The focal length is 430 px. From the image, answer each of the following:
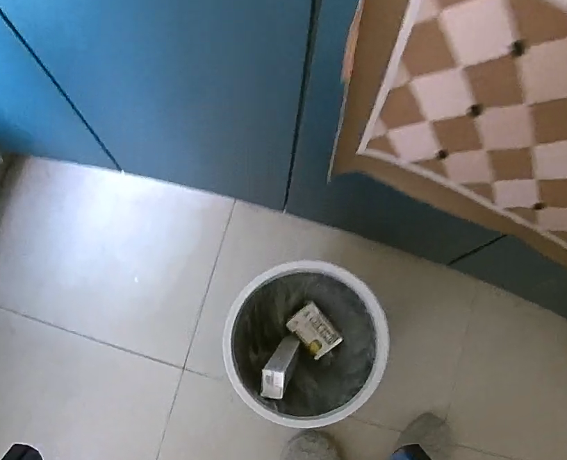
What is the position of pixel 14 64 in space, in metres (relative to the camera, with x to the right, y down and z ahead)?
(-0.307, -0.222, 0.416)

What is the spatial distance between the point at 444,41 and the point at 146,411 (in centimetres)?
83.5

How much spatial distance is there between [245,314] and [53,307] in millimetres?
490

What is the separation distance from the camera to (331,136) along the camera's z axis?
0.469 metres

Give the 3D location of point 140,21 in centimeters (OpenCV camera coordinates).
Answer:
(-11.6, -19.3, 33.5)

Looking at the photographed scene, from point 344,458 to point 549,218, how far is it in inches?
25.89

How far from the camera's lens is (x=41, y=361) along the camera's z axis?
802 mm

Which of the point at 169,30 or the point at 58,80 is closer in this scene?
the point at 169,30

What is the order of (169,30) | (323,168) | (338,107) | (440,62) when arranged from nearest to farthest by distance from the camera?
(440,62), (169,30), (338,107), (323,168)

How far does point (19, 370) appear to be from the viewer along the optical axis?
0.790 m

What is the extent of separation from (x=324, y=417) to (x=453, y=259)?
0.348 metres

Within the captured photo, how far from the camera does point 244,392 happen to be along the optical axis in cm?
57.5

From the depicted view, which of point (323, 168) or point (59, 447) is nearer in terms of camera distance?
point (323, 168)

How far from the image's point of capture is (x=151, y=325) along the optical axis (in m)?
0.846

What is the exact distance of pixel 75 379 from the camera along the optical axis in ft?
2.618

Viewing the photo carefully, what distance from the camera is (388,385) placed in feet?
2.753

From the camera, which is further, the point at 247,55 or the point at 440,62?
the point at 247,55

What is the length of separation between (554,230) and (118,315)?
0.811 m

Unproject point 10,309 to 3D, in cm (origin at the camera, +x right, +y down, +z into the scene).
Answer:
(-63.2, 16.1, 83.0)

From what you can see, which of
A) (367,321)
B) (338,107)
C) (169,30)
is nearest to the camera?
(169,30)

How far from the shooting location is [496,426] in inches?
32.59

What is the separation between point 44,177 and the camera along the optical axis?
36.49 inches

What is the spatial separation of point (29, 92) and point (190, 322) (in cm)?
55.9
